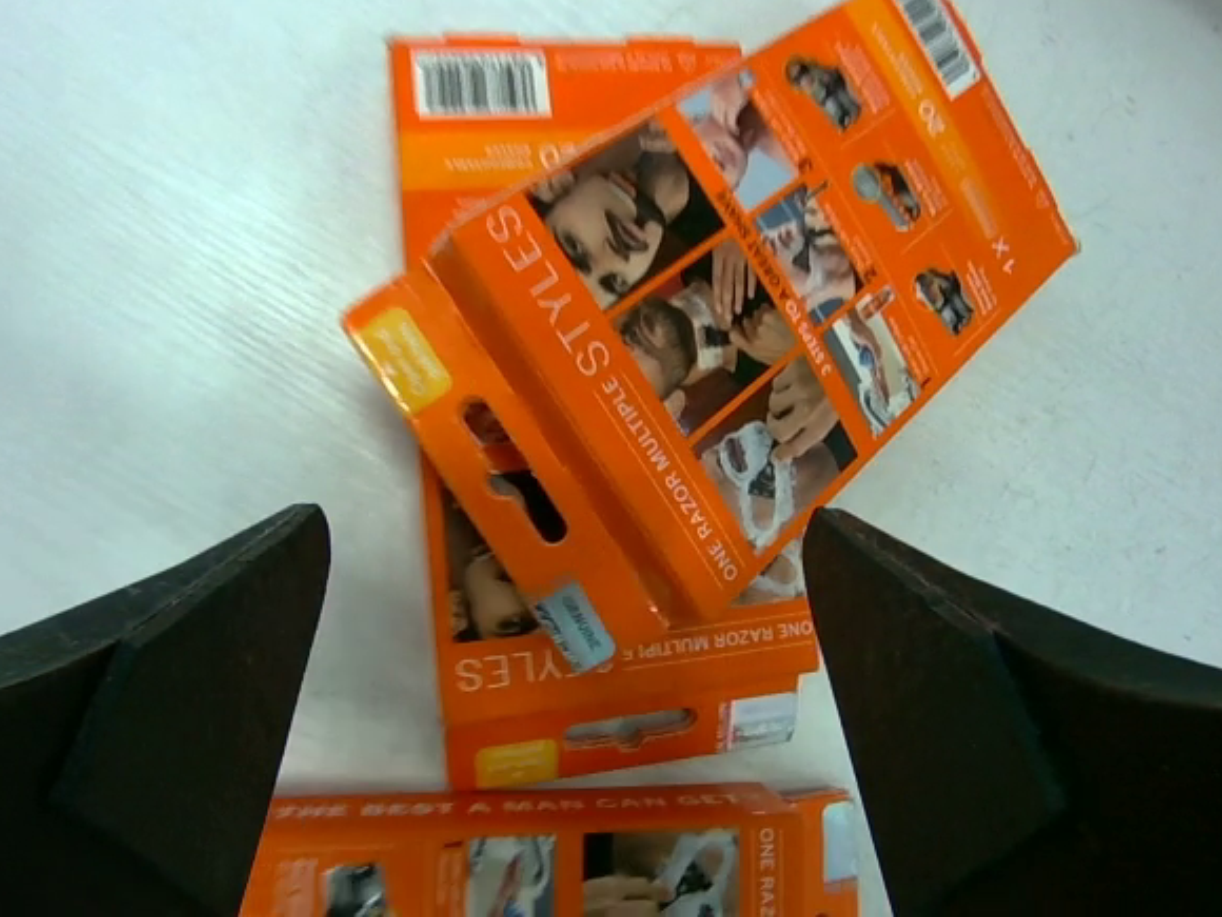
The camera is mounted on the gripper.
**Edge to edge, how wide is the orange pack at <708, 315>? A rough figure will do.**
4in.

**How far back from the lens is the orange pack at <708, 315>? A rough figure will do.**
7in.

